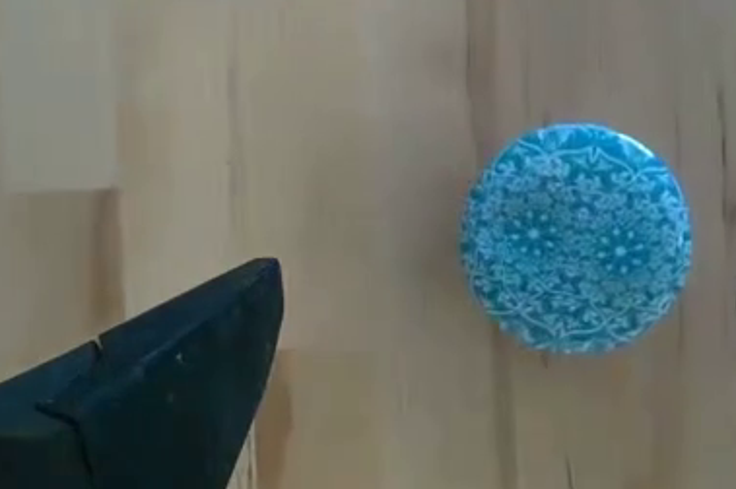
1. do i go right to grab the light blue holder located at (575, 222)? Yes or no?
Yes
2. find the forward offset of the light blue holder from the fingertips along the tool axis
Estimated 50 millimeters.
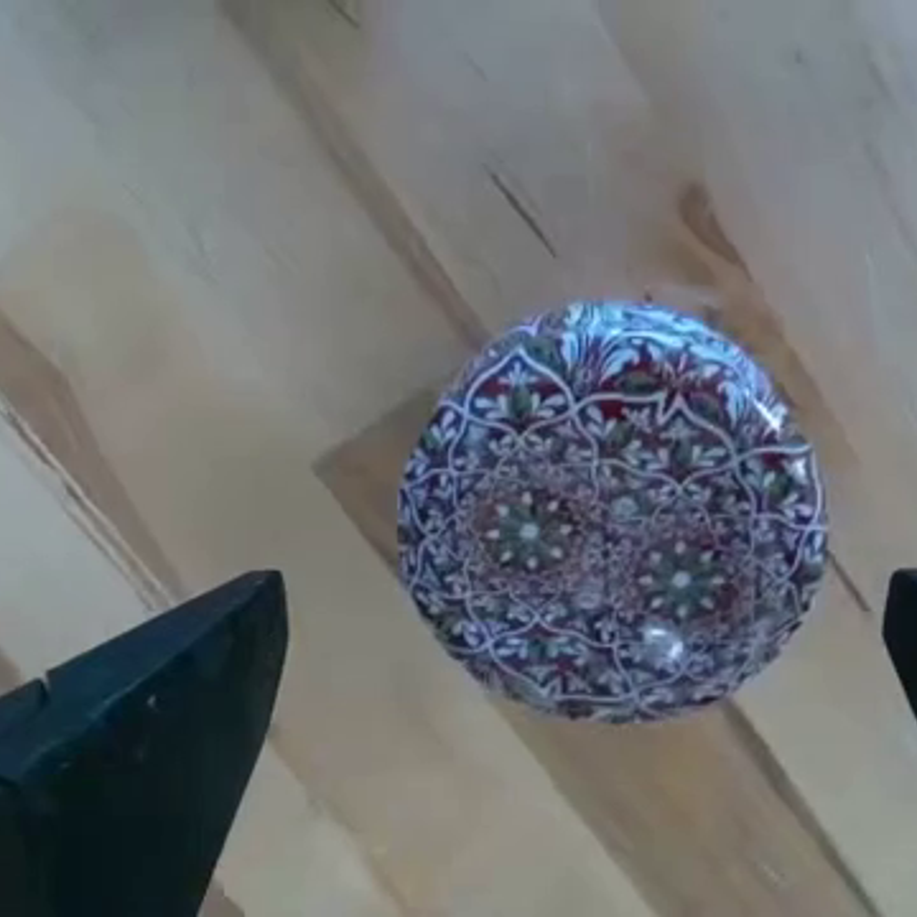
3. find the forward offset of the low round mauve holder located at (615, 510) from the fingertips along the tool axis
Estimated 6 millimeters.
